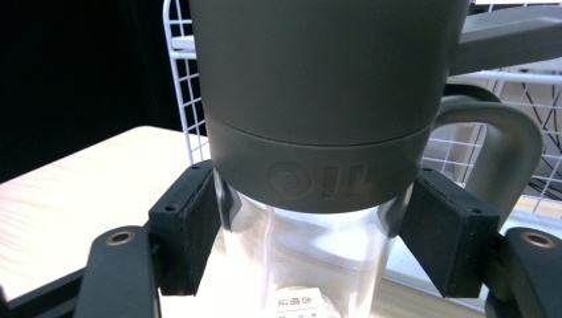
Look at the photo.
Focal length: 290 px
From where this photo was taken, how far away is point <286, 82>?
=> 2.0 inches
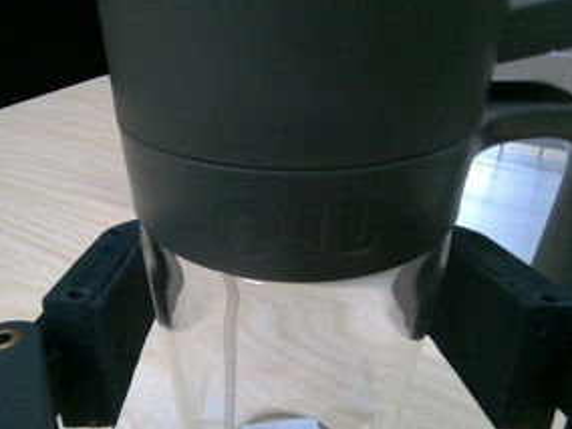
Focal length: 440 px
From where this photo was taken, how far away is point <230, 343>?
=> 2.7 inches
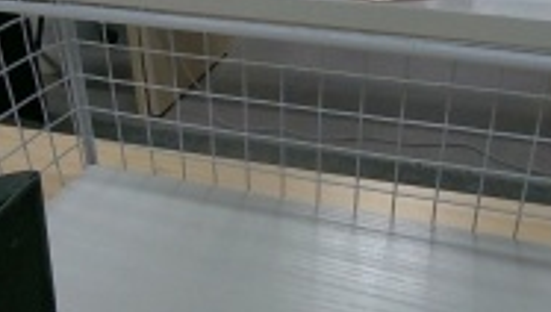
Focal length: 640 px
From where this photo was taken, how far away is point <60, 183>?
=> 19.2 inches
